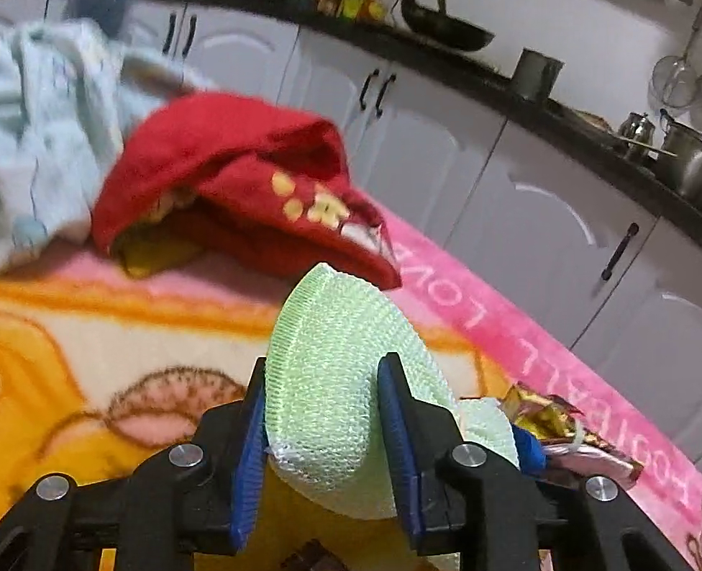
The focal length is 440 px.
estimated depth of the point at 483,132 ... 930 millimeters.
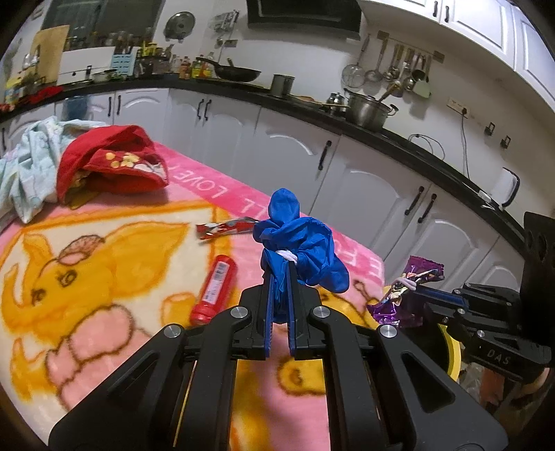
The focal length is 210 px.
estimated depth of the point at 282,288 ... 107 millimeters.
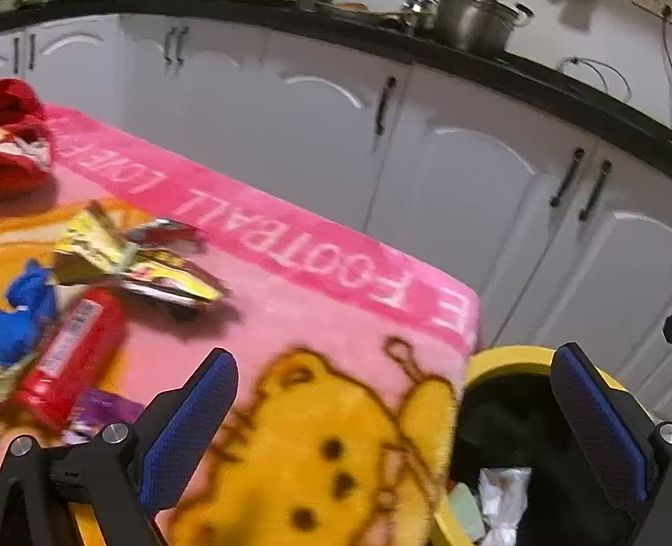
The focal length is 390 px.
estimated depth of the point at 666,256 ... 540 millimeters.
